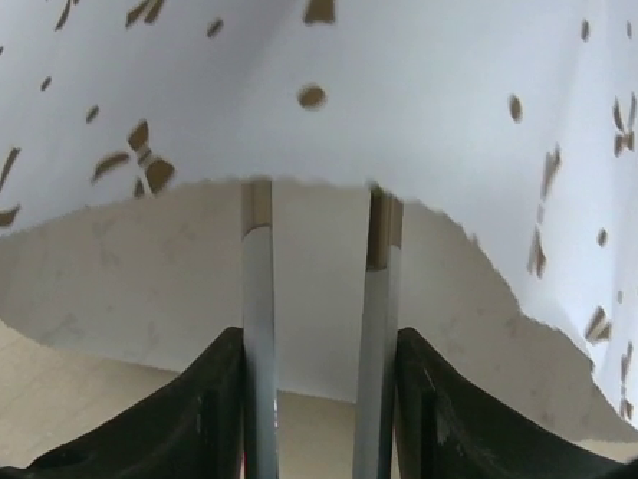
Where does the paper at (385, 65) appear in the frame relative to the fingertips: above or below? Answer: Above
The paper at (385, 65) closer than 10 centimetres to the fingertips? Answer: Yes
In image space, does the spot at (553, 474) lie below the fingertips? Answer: Yes
